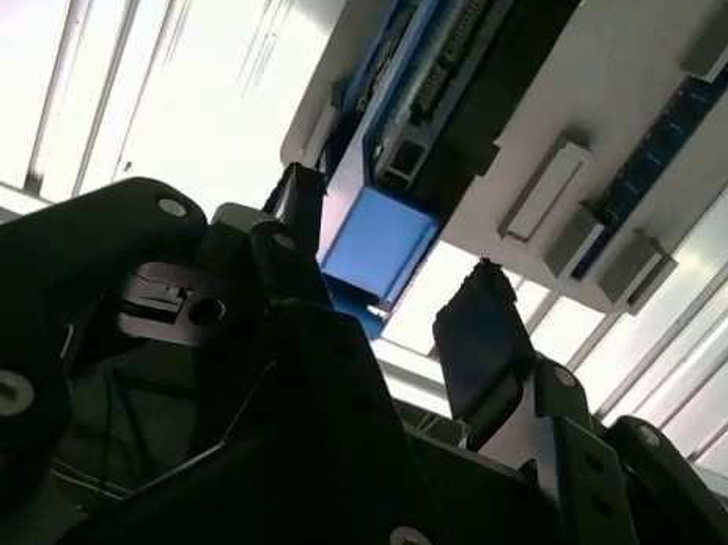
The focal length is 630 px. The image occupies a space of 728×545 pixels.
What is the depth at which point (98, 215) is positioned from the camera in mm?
92

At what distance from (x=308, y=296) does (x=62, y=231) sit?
3.8cm

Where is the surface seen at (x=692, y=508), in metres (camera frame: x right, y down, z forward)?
(0.053, 0.038, 0.100)

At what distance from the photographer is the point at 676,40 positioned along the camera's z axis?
0.284 metres

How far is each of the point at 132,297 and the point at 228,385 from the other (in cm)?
2.1

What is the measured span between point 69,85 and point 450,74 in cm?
22.2

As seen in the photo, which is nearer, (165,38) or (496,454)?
(496,454)

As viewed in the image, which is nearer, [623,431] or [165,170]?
[623,431]

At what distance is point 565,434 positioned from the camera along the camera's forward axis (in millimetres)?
97

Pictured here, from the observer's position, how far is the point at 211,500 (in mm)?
69

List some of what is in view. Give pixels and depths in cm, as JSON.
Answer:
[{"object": "disk", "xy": [455, 69], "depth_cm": 14.4}, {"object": "fixture", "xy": [665, 52], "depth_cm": 28.6}]

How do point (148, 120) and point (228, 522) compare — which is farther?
point (148, 120)

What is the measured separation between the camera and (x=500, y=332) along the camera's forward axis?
0.429 feet

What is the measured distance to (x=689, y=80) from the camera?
29.1 centimetres

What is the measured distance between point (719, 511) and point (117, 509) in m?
0.093

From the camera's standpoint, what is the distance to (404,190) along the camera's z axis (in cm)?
15.7

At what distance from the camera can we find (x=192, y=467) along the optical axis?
7.2 centimetres

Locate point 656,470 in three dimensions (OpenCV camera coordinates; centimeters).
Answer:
(5.0, 3.4, 10.7)
